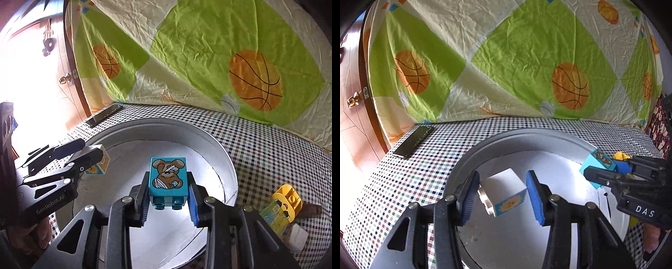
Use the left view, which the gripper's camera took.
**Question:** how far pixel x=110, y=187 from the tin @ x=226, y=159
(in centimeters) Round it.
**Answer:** 20

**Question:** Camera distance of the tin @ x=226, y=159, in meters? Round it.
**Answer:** 0.16

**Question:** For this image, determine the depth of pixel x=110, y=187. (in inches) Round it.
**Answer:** 8

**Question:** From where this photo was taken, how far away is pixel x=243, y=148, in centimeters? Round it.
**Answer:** 25

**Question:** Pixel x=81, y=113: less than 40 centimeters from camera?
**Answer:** no

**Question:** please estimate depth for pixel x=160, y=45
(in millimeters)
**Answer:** 287

